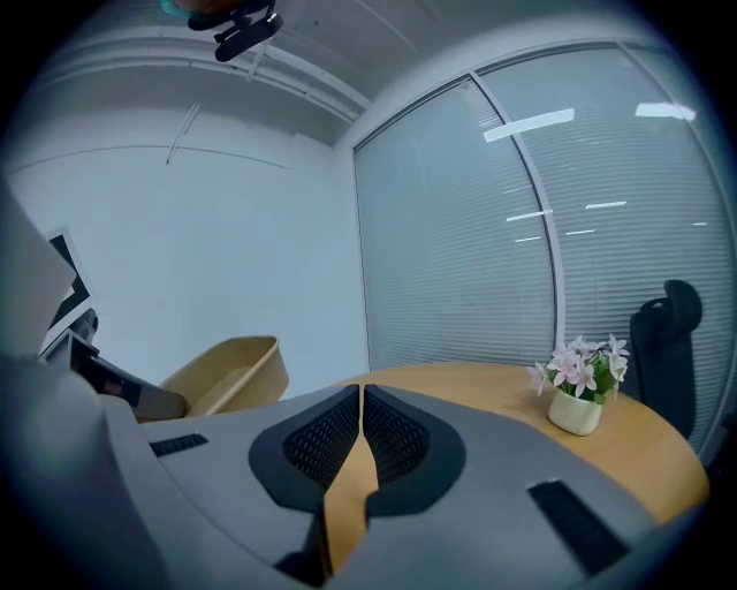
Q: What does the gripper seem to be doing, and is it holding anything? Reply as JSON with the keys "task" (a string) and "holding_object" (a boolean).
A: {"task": "unclear; the gripper is closed over a table", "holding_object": false}
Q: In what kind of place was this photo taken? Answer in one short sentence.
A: It was taken in an office-like room with white walls and glass panels with blinds.
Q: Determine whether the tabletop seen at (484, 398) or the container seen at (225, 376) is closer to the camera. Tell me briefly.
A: The container, I think.
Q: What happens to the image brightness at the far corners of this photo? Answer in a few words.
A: It fades to black.
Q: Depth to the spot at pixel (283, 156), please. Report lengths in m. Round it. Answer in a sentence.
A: That's 0.98 meters.
